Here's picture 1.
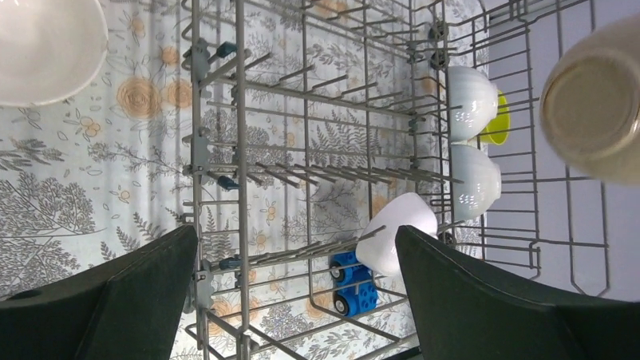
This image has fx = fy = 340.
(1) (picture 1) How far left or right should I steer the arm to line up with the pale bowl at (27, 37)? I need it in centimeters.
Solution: 22.1cm left
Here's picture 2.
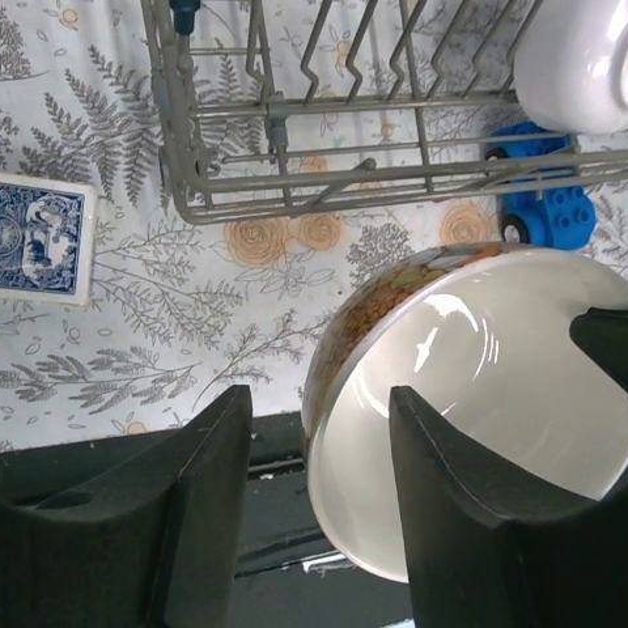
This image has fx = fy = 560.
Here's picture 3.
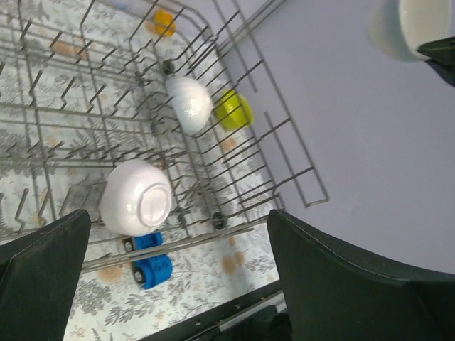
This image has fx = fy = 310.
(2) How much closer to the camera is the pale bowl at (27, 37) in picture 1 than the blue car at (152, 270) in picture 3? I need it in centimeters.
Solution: 18.9cm
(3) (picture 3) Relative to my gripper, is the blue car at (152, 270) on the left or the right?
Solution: Left
